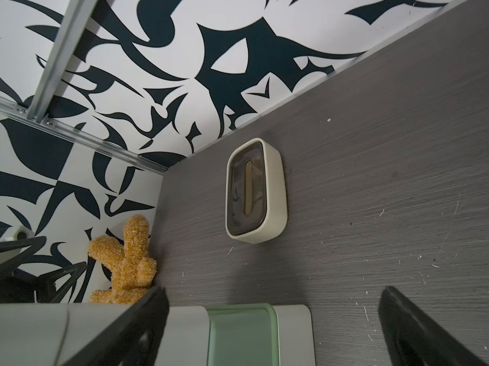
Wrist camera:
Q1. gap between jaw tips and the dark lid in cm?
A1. 35.5 centimeters

